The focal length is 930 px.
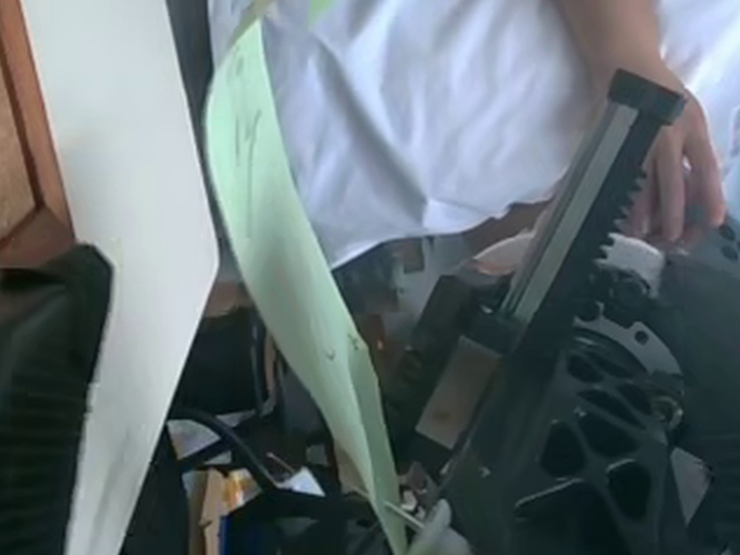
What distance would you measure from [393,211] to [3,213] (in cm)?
66.1

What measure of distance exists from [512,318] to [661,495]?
37 millimetres

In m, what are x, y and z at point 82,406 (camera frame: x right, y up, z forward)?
(-0.030, -0.014, 0.097)

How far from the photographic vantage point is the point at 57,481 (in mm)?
87

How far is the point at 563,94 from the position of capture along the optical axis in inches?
32.27

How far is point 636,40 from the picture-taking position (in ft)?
2.54

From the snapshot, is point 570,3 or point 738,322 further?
point 570,3

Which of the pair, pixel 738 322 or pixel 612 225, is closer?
pixel 738 322

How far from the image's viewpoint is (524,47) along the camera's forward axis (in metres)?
0.80

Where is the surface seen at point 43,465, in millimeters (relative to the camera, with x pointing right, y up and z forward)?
(-30, -17, 83)

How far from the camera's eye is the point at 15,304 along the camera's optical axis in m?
0.08

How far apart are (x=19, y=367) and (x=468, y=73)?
0.76 meters

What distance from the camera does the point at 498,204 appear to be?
87.0 centimetres

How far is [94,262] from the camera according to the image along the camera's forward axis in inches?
4.22

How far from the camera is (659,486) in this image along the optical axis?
0.15 m

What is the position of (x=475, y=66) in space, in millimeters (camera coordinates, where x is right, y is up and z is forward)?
(92, 186, 805)

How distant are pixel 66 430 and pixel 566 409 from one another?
8.6cm

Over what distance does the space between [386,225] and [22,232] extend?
65.7 centimetres

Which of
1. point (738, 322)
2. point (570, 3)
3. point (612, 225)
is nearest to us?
point (738, 322)

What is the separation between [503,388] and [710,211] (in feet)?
1.98

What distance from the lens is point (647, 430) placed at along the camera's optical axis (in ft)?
0.49

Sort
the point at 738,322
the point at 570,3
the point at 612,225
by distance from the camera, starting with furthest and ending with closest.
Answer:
the point at 570,3, the point at 612,225, the point at 738,322
